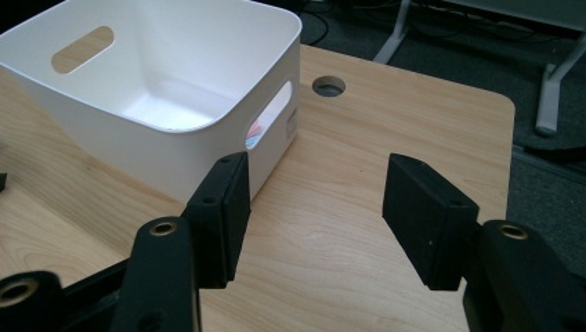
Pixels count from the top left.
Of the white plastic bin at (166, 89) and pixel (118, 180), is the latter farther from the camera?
No.
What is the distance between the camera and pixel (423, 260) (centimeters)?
8.2 cm.
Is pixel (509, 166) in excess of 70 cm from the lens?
No.
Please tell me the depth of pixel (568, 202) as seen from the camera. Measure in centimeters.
105.7 cm.
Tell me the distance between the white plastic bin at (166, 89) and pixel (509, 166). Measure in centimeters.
46.7 cm.
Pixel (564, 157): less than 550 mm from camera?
No.
